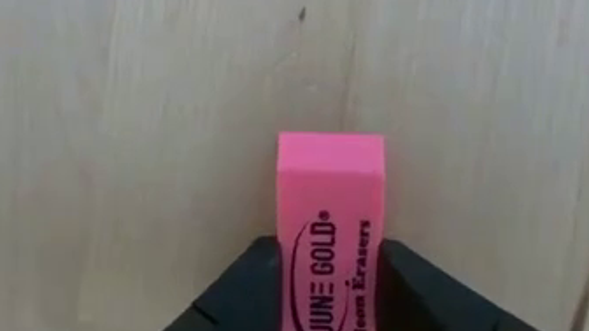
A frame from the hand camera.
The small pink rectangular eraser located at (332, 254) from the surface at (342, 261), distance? ~0.2 centimetres
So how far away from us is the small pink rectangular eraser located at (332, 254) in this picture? ~9.6 centimetres
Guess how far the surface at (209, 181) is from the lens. ~10.2 centimetres
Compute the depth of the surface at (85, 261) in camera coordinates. ~10.3 centimetres
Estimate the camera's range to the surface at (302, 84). ~10.1 centimetres
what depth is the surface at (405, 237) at ~10.2 centimetres
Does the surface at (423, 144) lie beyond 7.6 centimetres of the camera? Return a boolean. True
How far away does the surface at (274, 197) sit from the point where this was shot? ~10.2 centimetres
